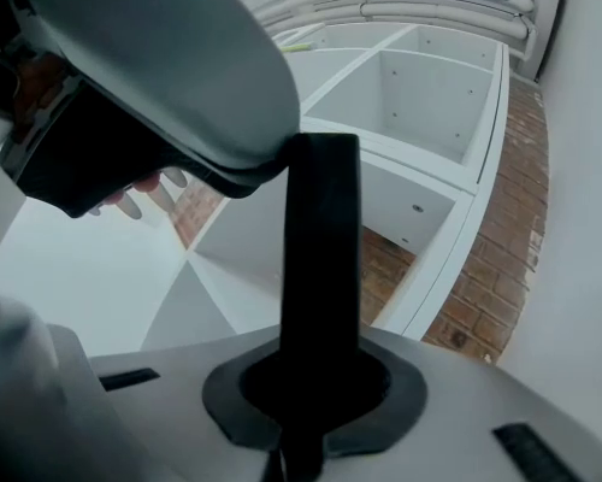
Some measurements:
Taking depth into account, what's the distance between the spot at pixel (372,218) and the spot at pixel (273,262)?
Roughly 9.6 inches.
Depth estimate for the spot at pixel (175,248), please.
Approximately 24.7 inches.
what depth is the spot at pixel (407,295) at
It's 5.3 inches away.
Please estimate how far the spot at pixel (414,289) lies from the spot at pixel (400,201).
It's about 4.7 inches.
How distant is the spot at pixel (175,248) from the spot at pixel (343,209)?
They're about 29.4 inches apart.
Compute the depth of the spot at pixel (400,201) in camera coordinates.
That's 8.1 inches.
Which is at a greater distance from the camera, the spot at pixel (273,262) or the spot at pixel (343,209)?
The spot at pixel (273,262) is more distant.
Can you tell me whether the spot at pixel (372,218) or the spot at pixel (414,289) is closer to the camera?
That would be the spot at pixel (414,289).
